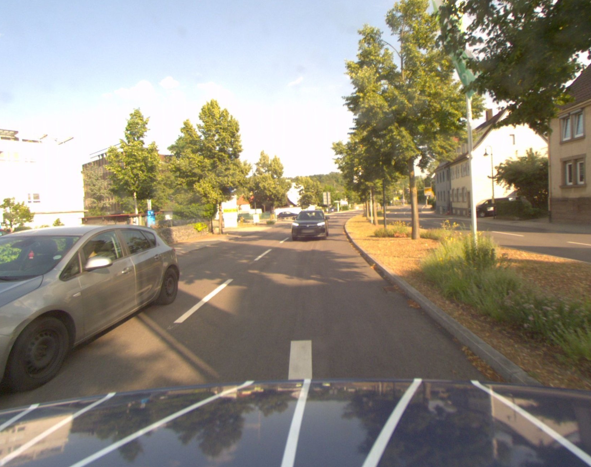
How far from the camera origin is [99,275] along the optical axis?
3860 millimetres

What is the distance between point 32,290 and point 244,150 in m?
20.6

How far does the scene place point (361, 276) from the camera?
828 cm

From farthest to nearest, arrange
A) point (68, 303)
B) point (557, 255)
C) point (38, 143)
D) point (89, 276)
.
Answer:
1. point (38, 143)
2. point (557, 255)
3. point (89, 276)
4. point (68, 303)

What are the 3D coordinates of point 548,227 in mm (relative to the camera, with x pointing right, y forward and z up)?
(15974, 20007, 362)

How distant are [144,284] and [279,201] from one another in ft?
112

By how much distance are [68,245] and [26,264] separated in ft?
3.60

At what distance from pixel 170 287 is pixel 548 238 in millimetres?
16791

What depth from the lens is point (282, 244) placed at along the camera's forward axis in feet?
54.9

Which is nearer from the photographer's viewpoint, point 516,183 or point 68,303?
point 68,303

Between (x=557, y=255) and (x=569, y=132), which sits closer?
(x=557, y=255)

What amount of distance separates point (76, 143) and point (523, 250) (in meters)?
74.1

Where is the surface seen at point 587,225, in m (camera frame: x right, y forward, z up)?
(17.14, 18.50, 0.46)

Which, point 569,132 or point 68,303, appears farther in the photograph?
point 569,132

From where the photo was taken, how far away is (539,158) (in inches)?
1107

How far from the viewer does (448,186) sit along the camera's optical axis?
46050 millimetres

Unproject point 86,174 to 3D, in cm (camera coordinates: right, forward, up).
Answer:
(-4201, 6675, 1190)

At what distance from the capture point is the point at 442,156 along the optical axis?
527 inches

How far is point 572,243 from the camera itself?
1302 centimetres

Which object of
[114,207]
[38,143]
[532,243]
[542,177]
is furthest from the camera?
[114,207]

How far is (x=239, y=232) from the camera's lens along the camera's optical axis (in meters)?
26.8

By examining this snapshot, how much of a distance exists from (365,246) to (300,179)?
47.2 m

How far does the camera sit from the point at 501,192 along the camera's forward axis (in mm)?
35004
